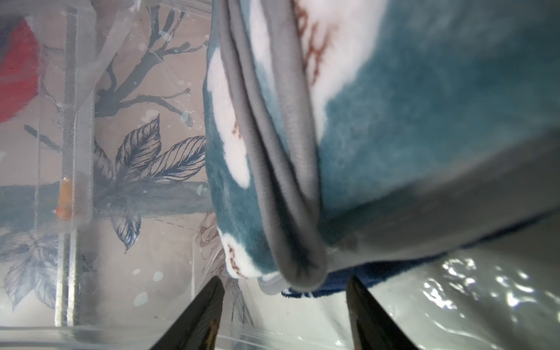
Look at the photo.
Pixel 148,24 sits 51.3cm from the camera.
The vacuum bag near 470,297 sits 8.4cm from the camera.
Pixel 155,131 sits 52.0cm from the camera.
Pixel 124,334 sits 49.3cm from the camera.
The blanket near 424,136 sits 4.2cm from the camera.
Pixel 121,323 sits 49.0cm from the camera.
